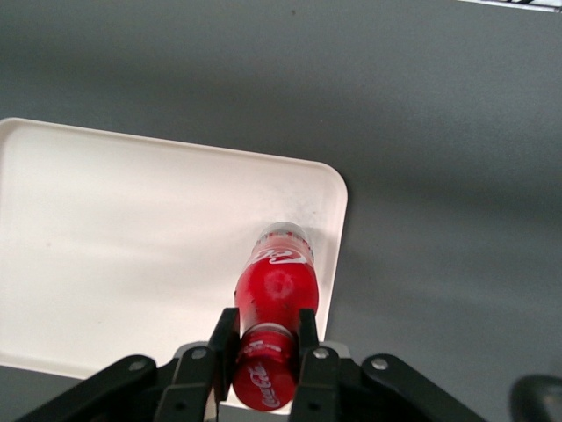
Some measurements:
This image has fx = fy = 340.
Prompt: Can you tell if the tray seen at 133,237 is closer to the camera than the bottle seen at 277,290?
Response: No.

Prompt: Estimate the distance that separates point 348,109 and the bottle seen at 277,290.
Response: Straight line: 9.1 inches.

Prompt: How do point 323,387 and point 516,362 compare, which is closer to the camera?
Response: Point 323,387.

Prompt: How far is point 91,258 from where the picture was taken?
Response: It's about 14.1 inches away.

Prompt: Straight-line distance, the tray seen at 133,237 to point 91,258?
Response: approx 2.0 inches

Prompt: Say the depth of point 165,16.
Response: About 13.2 inches from the camera.

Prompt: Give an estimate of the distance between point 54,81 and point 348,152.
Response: That's roughly 12.2 inches.

